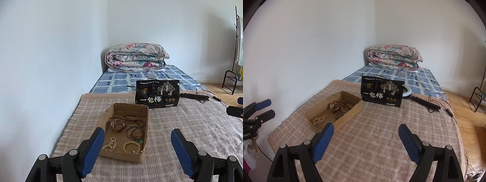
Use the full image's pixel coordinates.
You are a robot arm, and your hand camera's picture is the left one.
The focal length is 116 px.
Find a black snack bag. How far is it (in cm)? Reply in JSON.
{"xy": [157, 94], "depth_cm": 57.9}
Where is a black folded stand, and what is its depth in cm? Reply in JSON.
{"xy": [195, 96], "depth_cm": 68.6}
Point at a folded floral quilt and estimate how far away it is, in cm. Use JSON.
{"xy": [136, 59], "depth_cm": 124.7}
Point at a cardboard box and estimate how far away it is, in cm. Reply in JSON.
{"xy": [124, 129], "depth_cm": 45.2}
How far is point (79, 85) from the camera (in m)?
0.658
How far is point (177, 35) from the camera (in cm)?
154.6
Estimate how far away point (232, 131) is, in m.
0.400
